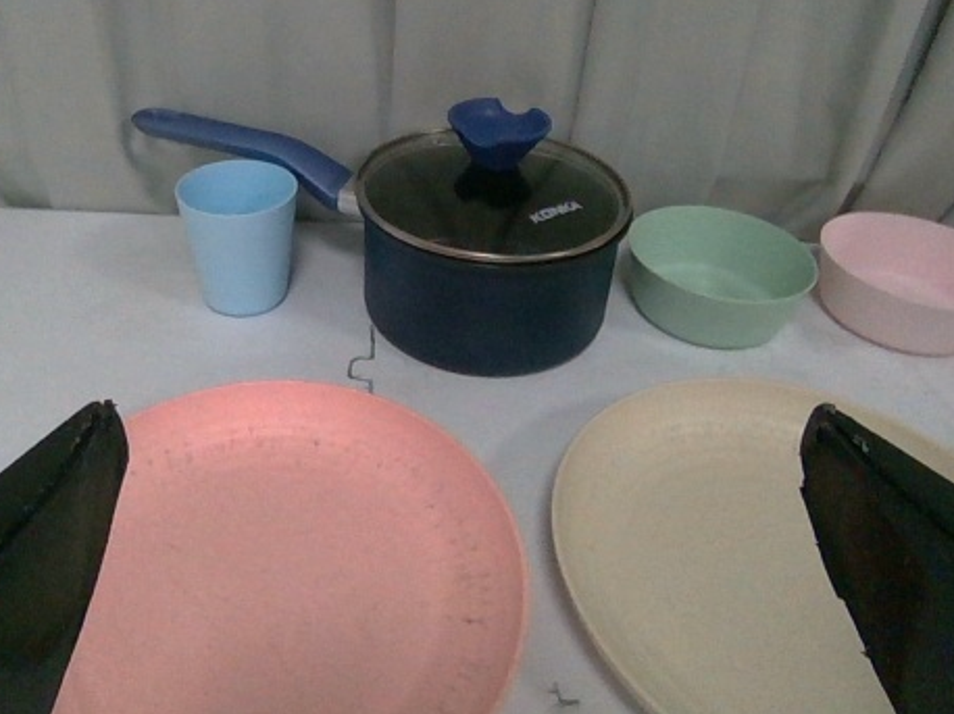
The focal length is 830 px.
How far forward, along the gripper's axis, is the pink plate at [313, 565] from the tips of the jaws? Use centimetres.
17.8 centimetres.
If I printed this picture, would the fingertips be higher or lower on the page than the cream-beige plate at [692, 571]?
Higher.
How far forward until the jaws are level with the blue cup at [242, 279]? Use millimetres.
370 millimetres.
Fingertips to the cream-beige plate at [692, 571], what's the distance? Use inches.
13.3 inches.
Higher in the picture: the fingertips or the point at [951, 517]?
The fingertips.
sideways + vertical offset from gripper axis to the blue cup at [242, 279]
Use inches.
Left 3.5 inches, then down 8.7 inches.
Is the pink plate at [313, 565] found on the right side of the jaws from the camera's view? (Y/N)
N.
